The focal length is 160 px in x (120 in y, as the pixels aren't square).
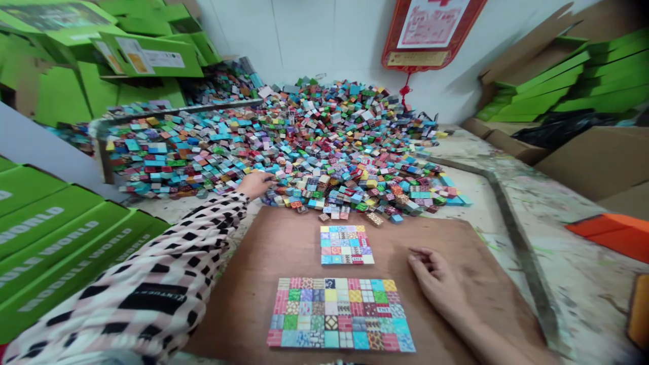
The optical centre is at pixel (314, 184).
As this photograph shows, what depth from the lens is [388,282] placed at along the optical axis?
0.922ft

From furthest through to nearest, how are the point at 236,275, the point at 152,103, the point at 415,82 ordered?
the point at 415,82, the point at 152,103, the point at 236,275

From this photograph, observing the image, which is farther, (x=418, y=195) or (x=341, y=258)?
(x=418, y=195)

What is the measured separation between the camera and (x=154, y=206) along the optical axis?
492 mm

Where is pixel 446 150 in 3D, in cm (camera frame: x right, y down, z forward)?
(58.7, -20.4, 72.0)

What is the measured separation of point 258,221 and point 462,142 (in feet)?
3.332

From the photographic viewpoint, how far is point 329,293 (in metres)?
0.272

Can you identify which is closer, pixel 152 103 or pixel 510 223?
pixel 510 223

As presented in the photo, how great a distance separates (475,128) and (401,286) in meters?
1.122

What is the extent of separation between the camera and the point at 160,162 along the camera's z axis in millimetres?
460

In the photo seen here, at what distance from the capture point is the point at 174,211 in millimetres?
471

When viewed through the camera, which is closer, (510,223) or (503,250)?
(503,250)

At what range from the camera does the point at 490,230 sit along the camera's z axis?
0.385 m

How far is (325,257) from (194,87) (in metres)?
0.992

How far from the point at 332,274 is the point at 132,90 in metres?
0.997

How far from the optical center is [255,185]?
0.368 metres

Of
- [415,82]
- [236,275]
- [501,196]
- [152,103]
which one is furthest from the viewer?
[415,82]

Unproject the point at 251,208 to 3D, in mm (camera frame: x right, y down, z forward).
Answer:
(-182, 88, 459)

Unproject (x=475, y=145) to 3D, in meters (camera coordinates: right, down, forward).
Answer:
(0.748, -0.240, 0.748)

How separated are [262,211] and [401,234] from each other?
359mm

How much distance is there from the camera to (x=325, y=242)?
34.4 cm

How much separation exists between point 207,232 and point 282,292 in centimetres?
18.4

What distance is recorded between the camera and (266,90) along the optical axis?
0.825 meters
